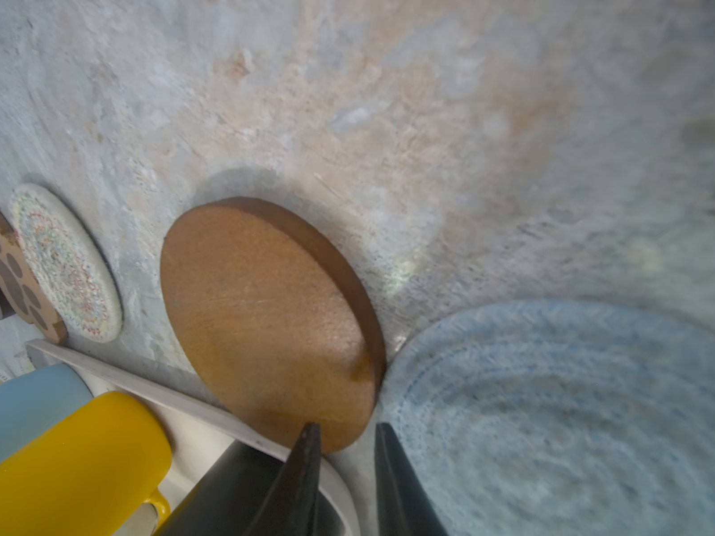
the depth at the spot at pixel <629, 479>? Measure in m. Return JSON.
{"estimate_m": 0.080}
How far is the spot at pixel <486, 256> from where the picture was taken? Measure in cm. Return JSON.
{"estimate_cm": 8.0}
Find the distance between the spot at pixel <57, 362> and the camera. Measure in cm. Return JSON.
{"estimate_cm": 30.1}
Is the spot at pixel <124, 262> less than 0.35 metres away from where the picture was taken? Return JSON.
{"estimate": true}
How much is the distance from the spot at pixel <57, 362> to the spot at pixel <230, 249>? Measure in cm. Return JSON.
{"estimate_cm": 34.6}
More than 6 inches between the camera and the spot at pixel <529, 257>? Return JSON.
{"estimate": false}
